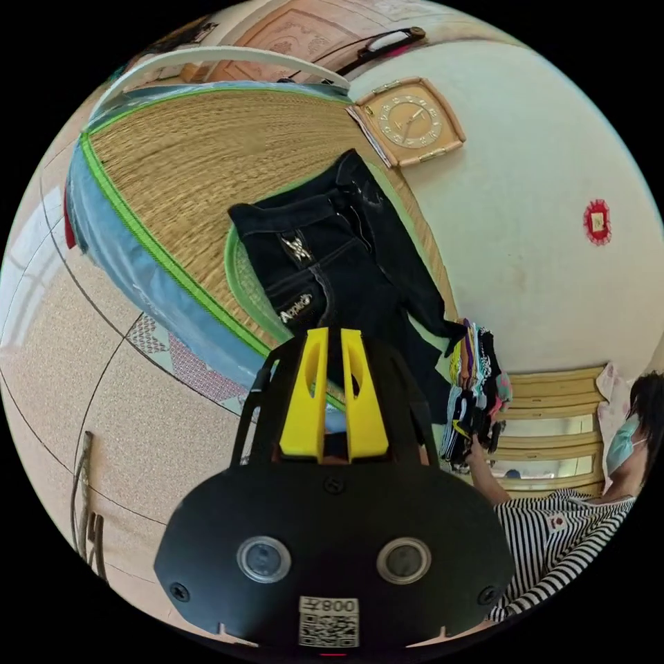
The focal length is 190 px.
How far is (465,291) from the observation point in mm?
1086

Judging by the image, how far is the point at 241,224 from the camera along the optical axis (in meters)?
0.21

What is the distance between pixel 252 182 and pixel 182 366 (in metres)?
0.69

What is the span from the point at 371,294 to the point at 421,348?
279mm

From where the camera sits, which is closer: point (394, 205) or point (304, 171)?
point (304, 171)

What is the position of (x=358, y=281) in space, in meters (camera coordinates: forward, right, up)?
(0.348, 0.045, 0.106)

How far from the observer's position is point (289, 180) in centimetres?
27.3

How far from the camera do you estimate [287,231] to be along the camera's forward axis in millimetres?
250

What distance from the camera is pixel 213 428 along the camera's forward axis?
670mm

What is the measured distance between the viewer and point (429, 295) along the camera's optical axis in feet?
2.24

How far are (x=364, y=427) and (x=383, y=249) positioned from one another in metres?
0.47

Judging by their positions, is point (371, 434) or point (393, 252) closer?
point (371, 434)

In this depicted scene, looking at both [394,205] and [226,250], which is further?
[394,205]

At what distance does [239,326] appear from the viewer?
0.712 feet

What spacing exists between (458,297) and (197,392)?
5.121ft

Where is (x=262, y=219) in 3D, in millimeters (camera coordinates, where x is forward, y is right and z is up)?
(225, -98, 162)

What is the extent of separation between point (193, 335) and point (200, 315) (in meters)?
0.06

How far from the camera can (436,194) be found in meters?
0.72

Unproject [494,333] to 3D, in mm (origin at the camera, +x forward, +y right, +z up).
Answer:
(1201, 1246, 44)

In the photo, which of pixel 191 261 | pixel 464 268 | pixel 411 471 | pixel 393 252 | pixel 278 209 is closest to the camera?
pixel 411 471

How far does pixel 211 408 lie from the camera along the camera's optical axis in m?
0.68

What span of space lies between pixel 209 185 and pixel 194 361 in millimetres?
665

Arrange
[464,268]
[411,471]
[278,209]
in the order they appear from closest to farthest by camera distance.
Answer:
[411,471] → [278,209] → [464,268]
